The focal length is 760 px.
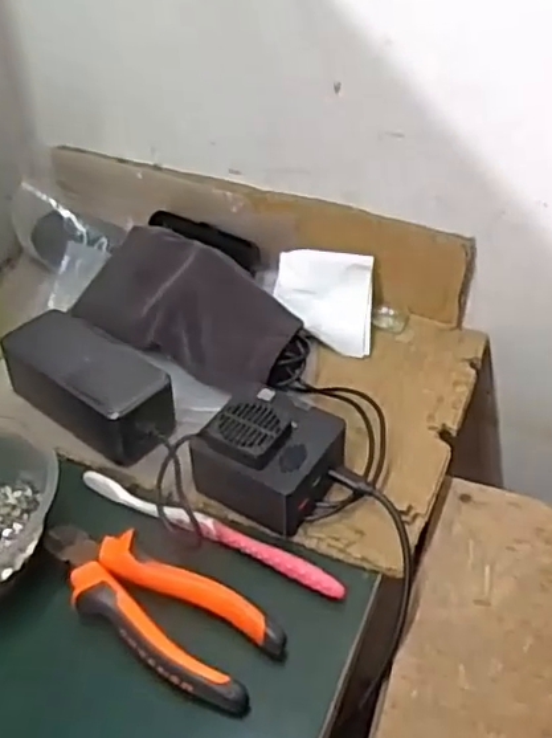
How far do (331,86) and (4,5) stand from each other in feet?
0.966

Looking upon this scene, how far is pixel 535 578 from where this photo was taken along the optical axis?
0.482 metres

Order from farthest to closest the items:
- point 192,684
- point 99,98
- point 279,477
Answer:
point 99,98 → point 279,477 → point 192,684

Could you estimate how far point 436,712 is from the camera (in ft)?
1.392

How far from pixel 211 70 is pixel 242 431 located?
0.977 feet

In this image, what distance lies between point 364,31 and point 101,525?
36.7 cm

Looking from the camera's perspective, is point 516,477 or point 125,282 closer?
point 125,282

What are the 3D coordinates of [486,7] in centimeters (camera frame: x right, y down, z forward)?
(13.2, -22.6, 45.5)

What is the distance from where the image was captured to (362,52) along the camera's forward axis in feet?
1.667

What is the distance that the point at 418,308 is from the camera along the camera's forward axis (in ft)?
2.048

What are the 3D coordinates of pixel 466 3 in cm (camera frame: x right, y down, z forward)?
(12.0, -23.1, 46.0)

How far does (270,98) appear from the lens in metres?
0.570

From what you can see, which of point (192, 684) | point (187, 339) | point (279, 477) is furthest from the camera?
point (187, 339)

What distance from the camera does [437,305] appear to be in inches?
24.22

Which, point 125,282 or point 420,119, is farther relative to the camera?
point 125,282

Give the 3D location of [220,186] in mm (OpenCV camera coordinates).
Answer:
(-47, -154, 626)

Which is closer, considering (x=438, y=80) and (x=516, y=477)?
(x=438, y=80)

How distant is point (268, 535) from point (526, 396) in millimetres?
286

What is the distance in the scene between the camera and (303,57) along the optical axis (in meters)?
0.533

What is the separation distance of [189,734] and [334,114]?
0.410 metres

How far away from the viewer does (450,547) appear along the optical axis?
1.628ft

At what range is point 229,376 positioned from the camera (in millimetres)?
541

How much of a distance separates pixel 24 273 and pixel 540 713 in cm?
53.6
